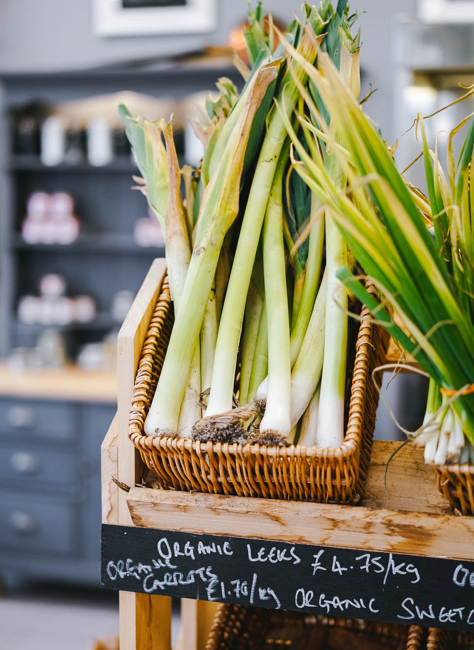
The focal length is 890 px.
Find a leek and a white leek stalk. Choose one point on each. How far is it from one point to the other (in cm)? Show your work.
Leek: at (251, 237), depth ≈ 102.5 cm
White leek stalk: at (334, 293), depth ≈ 98.6 cm
Difference in the image plane ≈ 11.3 cm
Depth difference = 102.5 − 98.6 = 3.9 cm
Straight-line distance = √(difference in the image plane² + depth difference²) = √(11.3² + 3.9²) = 12.0 cm
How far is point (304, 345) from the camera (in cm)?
100.4
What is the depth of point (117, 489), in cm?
98.2
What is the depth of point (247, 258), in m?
1.02
